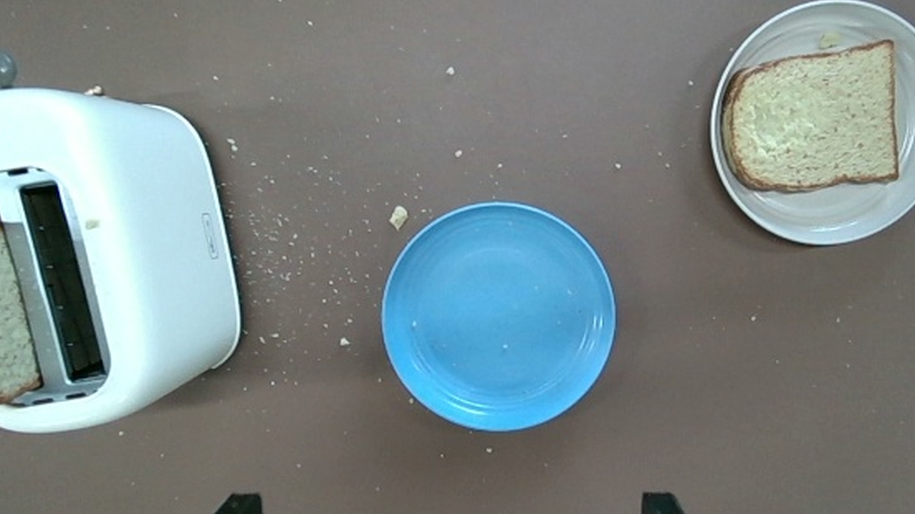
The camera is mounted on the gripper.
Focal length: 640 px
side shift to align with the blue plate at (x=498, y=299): 13 millimetres to the right
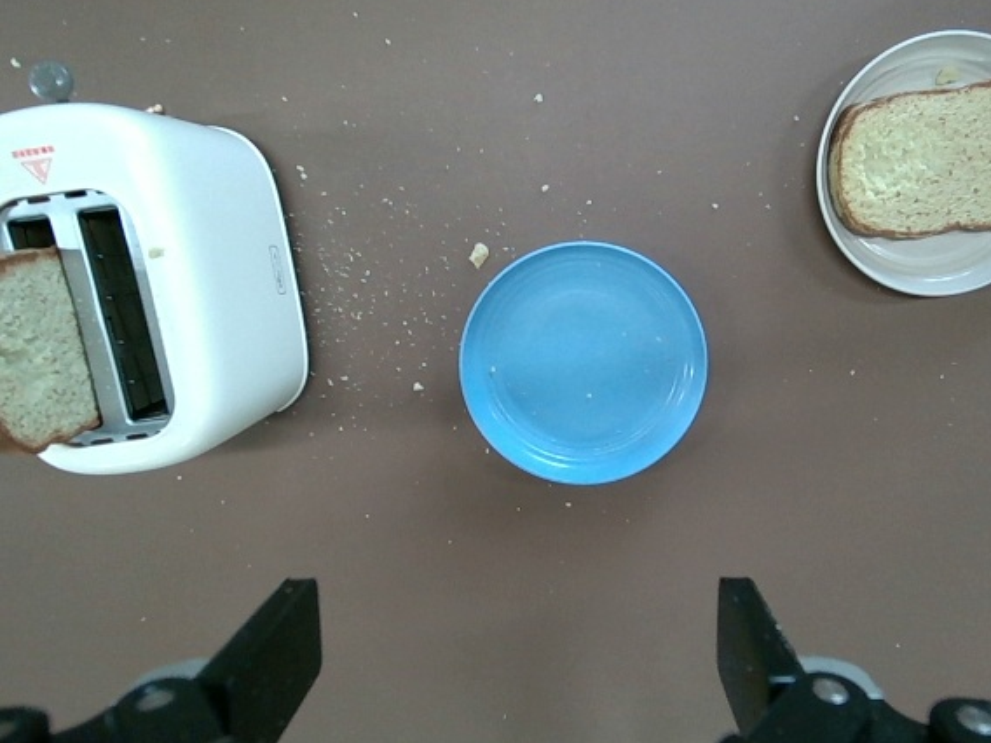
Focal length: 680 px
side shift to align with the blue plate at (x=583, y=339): 25 millimetres to the right
